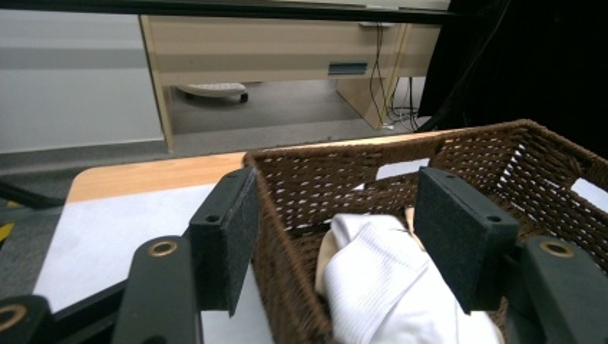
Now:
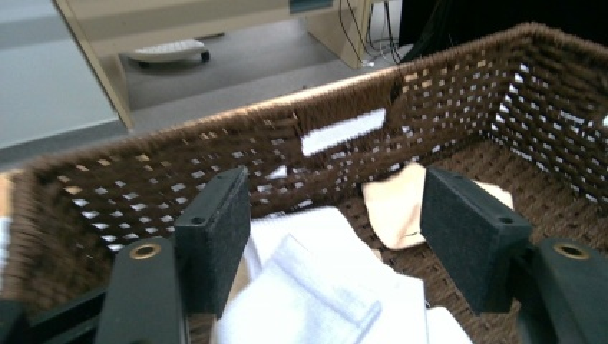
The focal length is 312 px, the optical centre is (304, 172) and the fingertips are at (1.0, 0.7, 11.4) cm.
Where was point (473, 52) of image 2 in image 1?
[489, 131]
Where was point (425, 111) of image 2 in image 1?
[454, 164]
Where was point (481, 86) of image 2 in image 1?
[492, 154]
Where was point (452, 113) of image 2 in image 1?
[471, 170]
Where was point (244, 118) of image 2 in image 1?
[354, 148]
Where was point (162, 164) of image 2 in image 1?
[304, 167]
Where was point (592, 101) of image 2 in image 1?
[564, 174]
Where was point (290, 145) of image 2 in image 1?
[371, 170]
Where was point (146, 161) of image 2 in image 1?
[297, 163]
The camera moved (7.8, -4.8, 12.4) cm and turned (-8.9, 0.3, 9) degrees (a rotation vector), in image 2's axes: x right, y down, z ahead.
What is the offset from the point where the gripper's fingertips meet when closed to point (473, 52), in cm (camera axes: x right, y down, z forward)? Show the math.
Match in image 1: (489, 131)
Lens distortion: small
With the camera's turn undone = (489, 131) rotated by (8.9, -0.3, -9) degrees = (481, 51)
Disparity in x = 481 - 473 = 8 px, too small to triangulate
Estimated depth ≈ 25.4 cm
Right of the camera ≈ 13.9 cm
Down from the camera ≈ -9.9 cm
Offset = (right, down, depth) - fingertips = (13.9, -9.9, 25.4) - (1.0, 0.7, 11.4) = (12.9, -10.6, 14.0) cm
Between the fingers? no
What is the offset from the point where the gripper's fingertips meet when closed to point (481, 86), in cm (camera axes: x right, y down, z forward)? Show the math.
Match in image 1: (492, 154)
Lens distortion: small
With the camera's turn undone = (492, 154) rotated by (8.9, -0.3, -9) degrees = (486, 75)
Disparity in y = 75 - 86 = -11 px
Pixels from centre = 75 - 172 = -97 px
Depth = (focal length * move down - pixels from centre * move ahead) / disparity = (312 * (-4.8) - (-97) * 12.4) / (-11) = (-1497.6 - (-1202.8)) / (-11) = -294.8 / (-11) = 26.8 cm
Right of the camera = (x - centre x) * depth / focal length = (481 - 304) * 26.8 / 312 = 15.2 cm
Down from the camera = (y - centre y) * depth / focal length = (86 - 172) * 26.8 / 312 = -7.4 cm
Offset = (right, down, depth) - fingertips = (15.2, -7.4, 26.8) - (1.0, 0.7, 11.4) = (14.2, -8.1, 15.4) cm
Between the fingers? no
